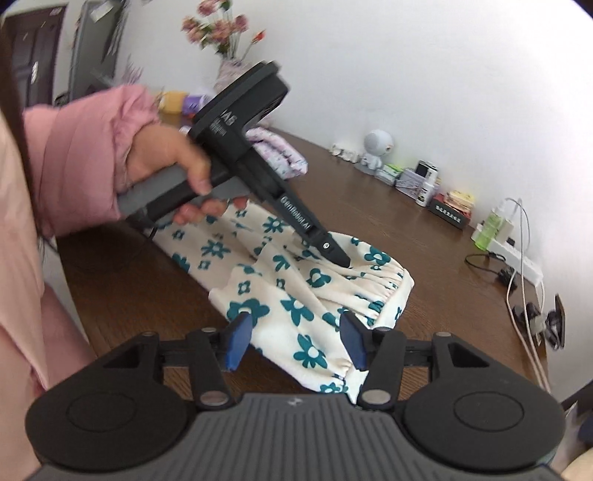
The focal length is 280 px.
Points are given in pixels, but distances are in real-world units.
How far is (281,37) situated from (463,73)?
2.232ft

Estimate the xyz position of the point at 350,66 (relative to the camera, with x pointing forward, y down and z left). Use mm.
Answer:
(725, -585, -171)

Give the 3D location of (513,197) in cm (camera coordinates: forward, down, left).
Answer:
(55.4, -14.1, -57.0)

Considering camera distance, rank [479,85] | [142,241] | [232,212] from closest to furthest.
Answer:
[142,241] → [232,212] → [479,85]

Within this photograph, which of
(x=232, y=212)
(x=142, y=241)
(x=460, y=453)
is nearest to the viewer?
(x=460, y=453)

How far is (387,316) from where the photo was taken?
22.5 centimetres

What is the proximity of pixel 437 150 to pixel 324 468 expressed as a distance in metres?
0.80

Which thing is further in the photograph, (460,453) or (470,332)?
(470,332)

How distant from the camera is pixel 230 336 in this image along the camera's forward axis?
0.10 meters

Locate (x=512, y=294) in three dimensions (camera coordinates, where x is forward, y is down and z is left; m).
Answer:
(0.403, 0.083, -0.410)

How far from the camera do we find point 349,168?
73.5 centimetres

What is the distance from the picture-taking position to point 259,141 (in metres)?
0.53

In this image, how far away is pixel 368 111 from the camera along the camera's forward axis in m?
0.75

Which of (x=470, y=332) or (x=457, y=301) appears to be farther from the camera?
(x=457, y=301)

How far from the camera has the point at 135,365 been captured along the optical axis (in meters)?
0.07

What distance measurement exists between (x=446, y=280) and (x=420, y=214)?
0.806ft

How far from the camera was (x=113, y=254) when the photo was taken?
9.98 inches

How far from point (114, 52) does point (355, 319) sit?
3.42 m

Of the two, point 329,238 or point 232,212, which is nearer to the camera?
point 329,238

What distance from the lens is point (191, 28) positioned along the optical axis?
2.686 feet

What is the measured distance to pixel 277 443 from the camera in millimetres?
42

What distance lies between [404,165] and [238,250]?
2.078 ft

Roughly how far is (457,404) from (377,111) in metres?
0.85
